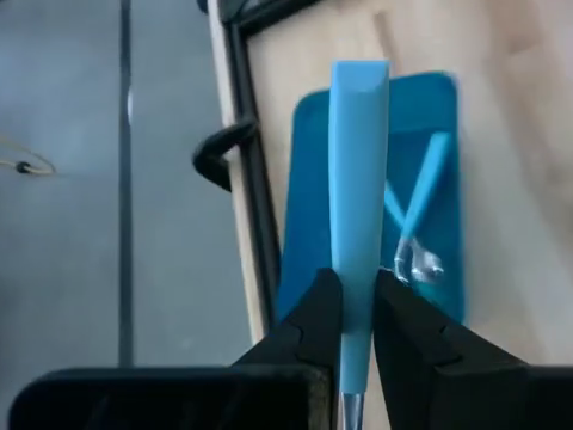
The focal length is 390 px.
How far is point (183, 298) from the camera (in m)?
1.41
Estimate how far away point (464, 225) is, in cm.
30.5
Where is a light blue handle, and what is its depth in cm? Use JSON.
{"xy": [358, 105], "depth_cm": 8.9}
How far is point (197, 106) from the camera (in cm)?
162.3
